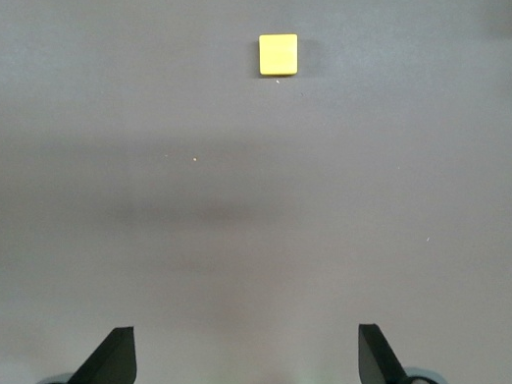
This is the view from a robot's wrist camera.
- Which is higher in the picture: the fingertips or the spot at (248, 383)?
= the fingertips
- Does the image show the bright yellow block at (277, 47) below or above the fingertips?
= above
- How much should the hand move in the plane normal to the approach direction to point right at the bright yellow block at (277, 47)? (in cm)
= 2 right, then 22 up
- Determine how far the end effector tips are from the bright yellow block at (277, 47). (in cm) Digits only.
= 43
